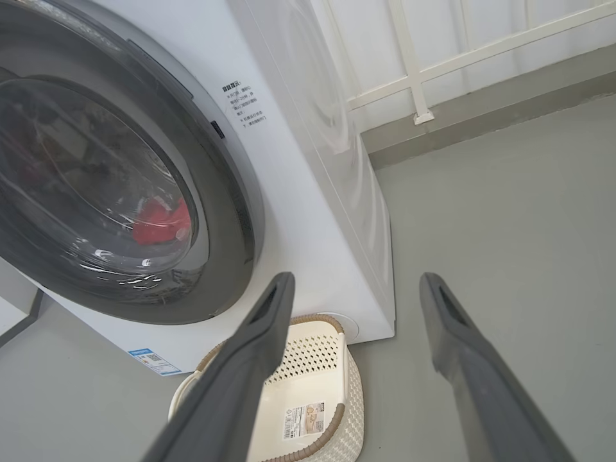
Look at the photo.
In the depth comparison of pixel (592, 61) and pixel (0, 245), the closer one is pixel (0, 245).
The depth of pixel (83, 352) is 118.8 cm.
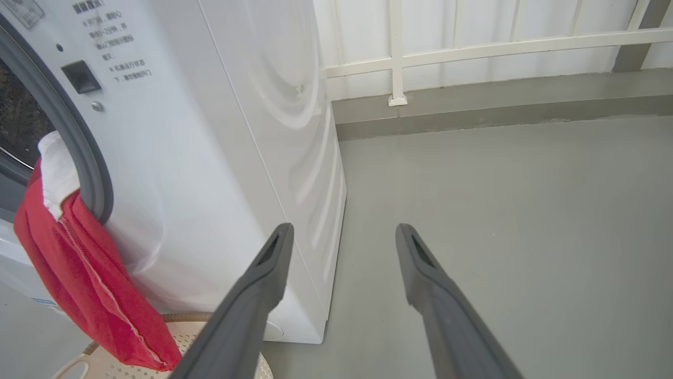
In the depth comparison of pixel (551, 20) and pixel (126, 39), the closer one is pixel (126, 39).
The depth of pixel (343, 101) is 110.7 cm.
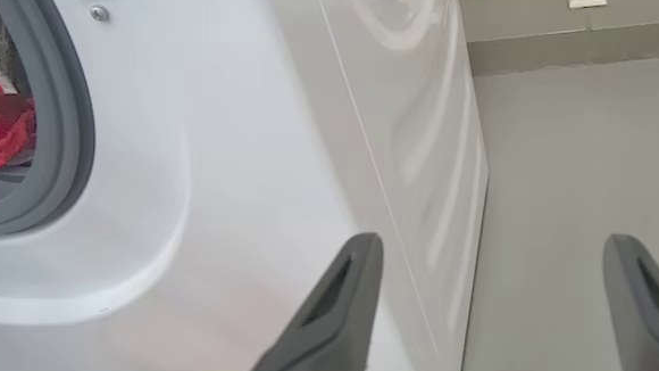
In the depth comparison of pixel (591, 159) and pixel (72, 311), the closer one is pixel (72, 311).
The depth of pixel (75, 126) is 38.6 cm.
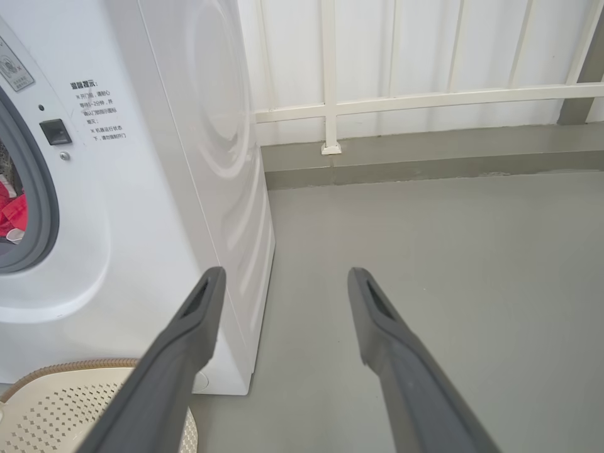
In the depth comparison of pixel (318, 134) and pixel (243, 386), the closer one is pixel (243, 386).
The depth of pixel (418, 176) is 106.4 cm.
